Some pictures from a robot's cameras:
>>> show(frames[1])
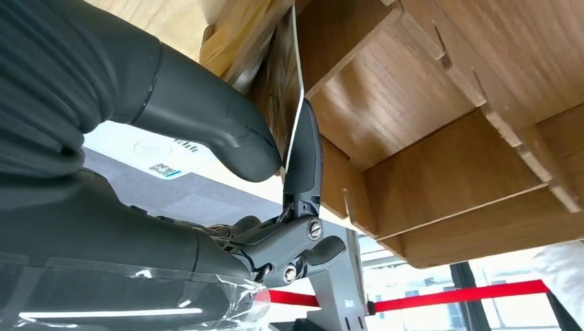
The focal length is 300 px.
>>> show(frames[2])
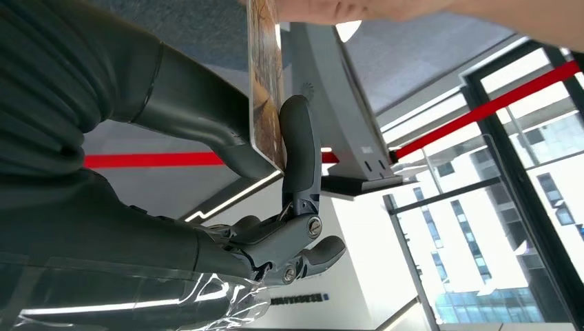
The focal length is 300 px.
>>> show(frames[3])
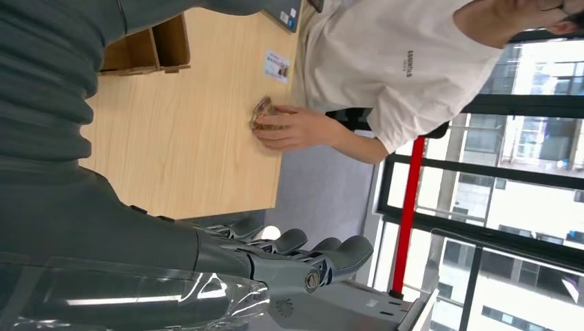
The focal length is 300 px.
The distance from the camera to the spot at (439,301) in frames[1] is 1.3 meters.
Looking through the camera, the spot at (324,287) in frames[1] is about 1.2 meters away.
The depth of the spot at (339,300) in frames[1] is 1.2 meters.
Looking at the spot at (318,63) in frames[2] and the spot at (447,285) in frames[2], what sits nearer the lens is the spot at (318,63) in frames[2].
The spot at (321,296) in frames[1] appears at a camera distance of 1.2 meters.
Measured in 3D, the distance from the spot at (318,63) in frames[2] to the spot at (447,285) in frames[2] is 3.6 meters.
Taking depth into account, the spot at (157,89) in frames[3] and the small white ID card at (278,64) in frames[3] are 0.3 meters apart.
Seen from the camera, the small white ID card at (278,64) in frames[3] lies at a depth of 0.6 meters.
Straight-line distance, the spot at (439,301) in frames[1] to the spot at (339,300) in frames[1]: 0.5 meters.
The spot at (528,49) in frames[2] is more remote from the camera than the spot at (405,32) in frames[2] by 0.7 meters.
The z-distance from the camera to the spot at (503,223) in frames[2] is 3.3 meters.
